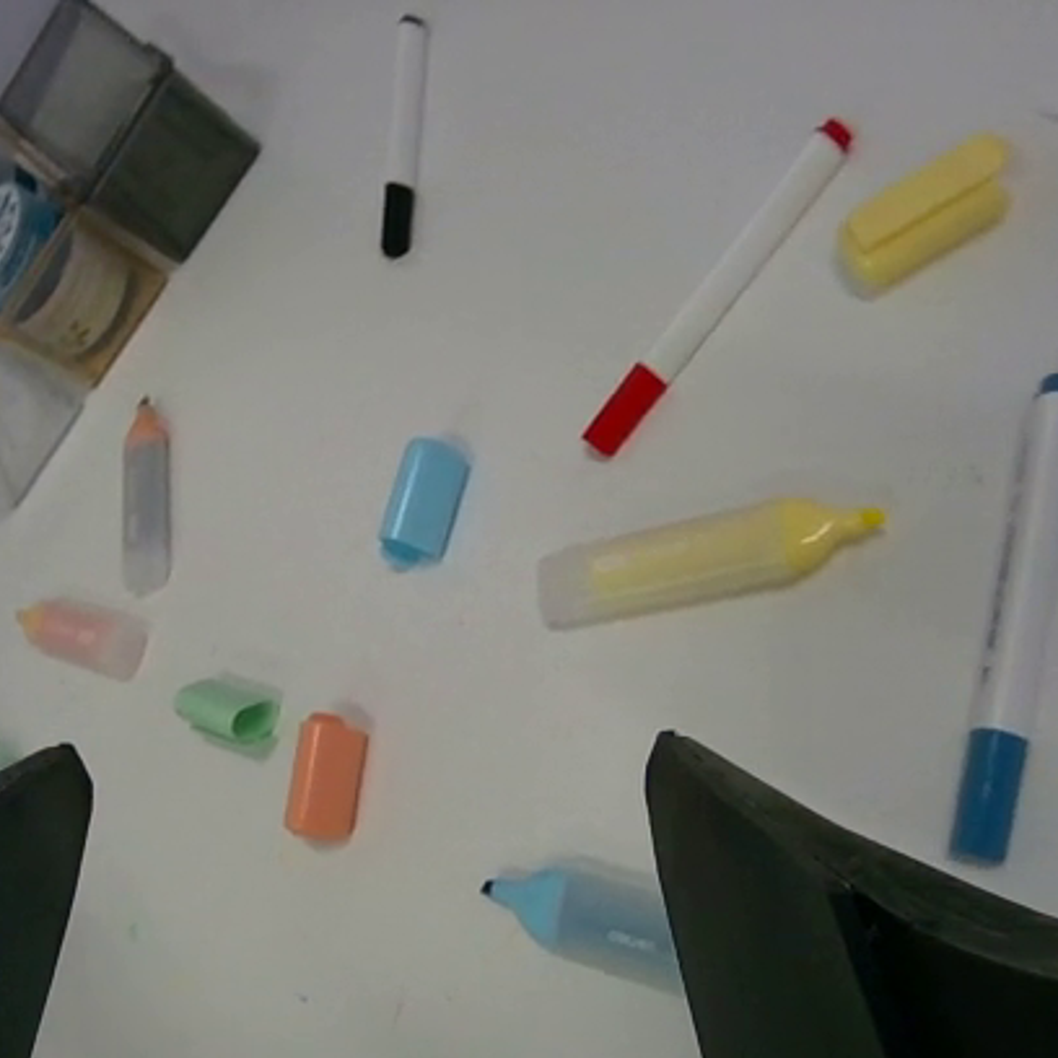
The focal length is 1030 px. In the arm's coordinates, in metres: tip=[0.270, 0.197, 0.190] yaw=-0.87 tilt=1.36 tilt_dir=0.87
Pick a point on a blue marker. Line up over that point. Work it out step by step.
Blue marker: pixel (1056, 429)
Going straight down, the gripper lands at: (765, 909)
Offset right in the picture ≈ 0.095 m
Offset up in the picture ≈ 0.105 m
Picture right, in the arm's axes = (cos(yaw), sin(yaw)) = (cos(-0.87), sin(-0.87)) = (0.645, -0.764)
Picture up, in the arm's axes = (-sin(yaw), cos(yaw)) = (0.764, 0.645)
Move = offset right · picture right + offset up · picture up = 0.095 · (0.645, -0.764) + 0.105 · (0.764, 0.645) = (0.141, -0.005) m
New position = tip + move = (0.270, 0.197) + (0.141, -0.005) = (0.411, 0.192) m
Distance to move = √(0.141² + (-0.005)²) = 0.141 m
Lined up before moving (within 0.02 m)? 0.141 ≥ 0.02, so no
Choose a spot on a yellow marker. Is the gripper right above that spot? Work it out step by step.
Yellow marker: pixel (947, 200)
Going straight down, the gripper lands at: (765, 909)
Offset right in the picture ≈ 0.087 m
Offset up in the picture ≈ 0.175 m
Picture right, in the arm's axes = (cos(yaw), sin(yaw)) = (cos(-0.87), sin(-0.87)) = (0.645, -0.764)
Picture up, in the arm's axes = (-sin(yaw), cos(yaw)) = (0.764, 0.645)
Move = offset right · picture right + offset up · picture up = 0.087 · (0.645, -0.764) + 0.175 · (0.764, 0.645) = (0.190, 0.046) m
New position = tip + move = (0.270, 0.197) + (0.190, 0.046) = (0.460, 0.243) m
Distance to move = √(0.190² + 0.046²) = 0.195 m
Lined up (within 0.02 m)? 0.195 ≥ 0.02, so no
